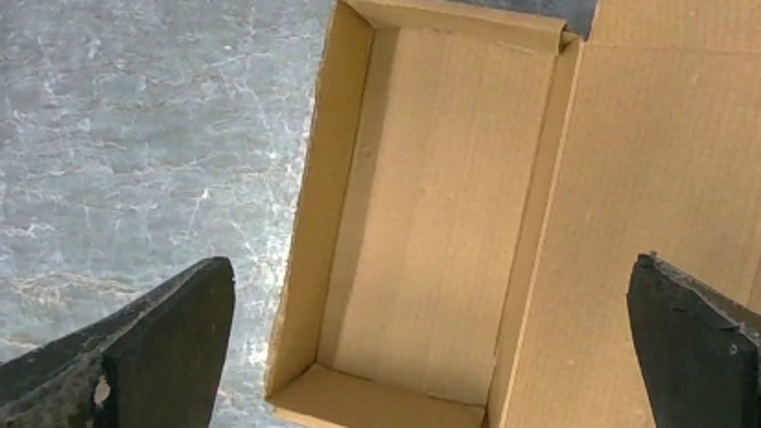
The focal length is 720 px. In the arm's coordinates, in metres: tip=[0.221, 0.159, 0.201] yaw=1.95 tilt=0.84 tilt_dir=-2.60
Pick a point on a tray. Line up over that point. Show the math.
Tray: pixel (426, 233)
Going straight down, the gripper lands at: (504, 205)
Gap right in the picture ≈ -0.037 m
Gap up in the picture ≈ -0.014 m
Picture right, in the arm's axes = (cos(yaw), sin(yaw)) = (cos(1.95), sin(1.95)) = (-0.370, 0.929)
Picture up, in the arm's axes = (-sin(yaw), cos(yaw)) = (-0.929, -0.370)
Move = gap right * picture right + gap up * picture up = -0.037 * (-0.370, 0.929) + (-0.014) * (-0.929, -0.370) = (0.027, -0.029) m
Goal = tip + move = (0.221, 0.159) + (0.027, -0.029) = (0.248, 0.130) m
Distance to move = sqrt(0.027^2 + (-0.029)^2) = 0.040 m
Lined up before the move (within 0.02 m)? 0.040 >= 0.02, so no
